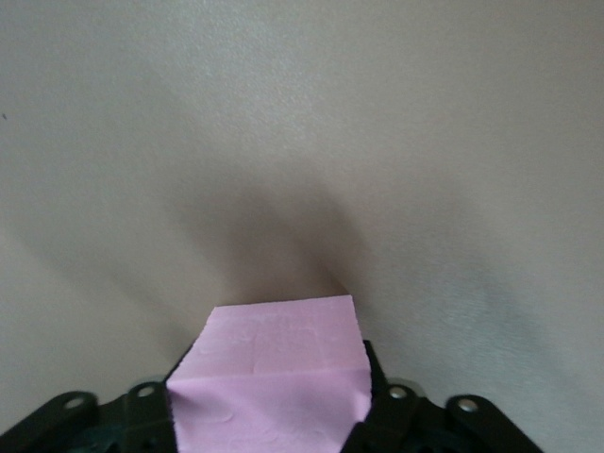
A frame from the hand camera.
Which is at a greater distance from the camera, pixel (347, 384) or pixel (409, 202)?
pixel (409, 202)
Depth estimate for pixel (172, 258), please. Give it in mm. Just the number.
166
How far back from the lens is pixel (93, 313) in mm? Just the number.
172
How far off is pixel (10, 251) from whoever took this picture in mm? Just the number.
168
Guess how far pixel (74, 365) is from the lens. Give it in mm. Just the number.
178
